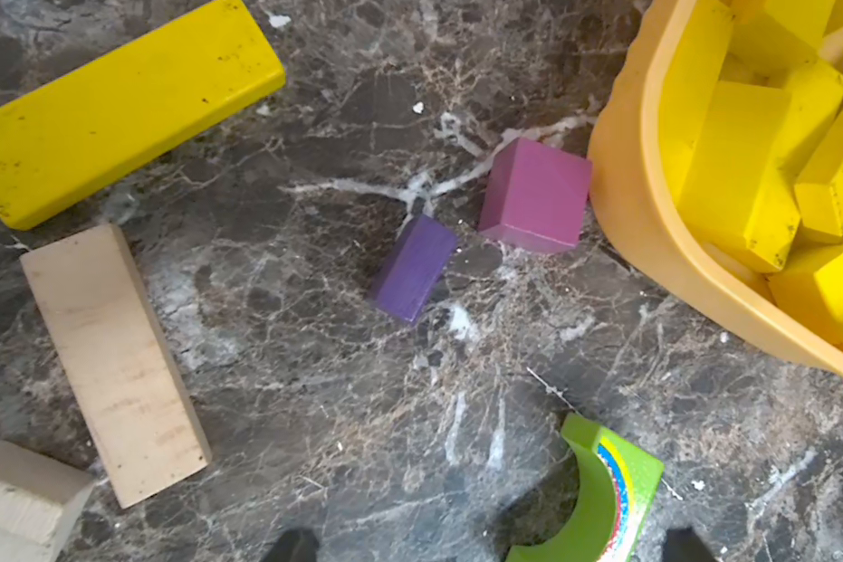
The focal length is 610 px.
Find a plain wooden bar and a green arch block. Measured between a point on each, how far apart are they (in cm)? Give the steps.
Plain wooden bar: at (114, 362), depth ≈ 17.8 cm
Green arch block: at (585, 523), depth ≈ 21.7 cm
Difference across the image ≈ 15.7 cm
Depth difference = 21.7 - 17.8 = 3.9 cm
Straight-line distance = sqrt(difference across the image^2 + depth difference^2) = sqrt(15.7^2 + 3.9^2) = 16.2 cm
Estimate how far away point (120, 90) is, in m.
0.186
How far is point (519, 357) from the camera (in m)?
0.230
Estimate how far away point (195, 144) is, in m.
0.204
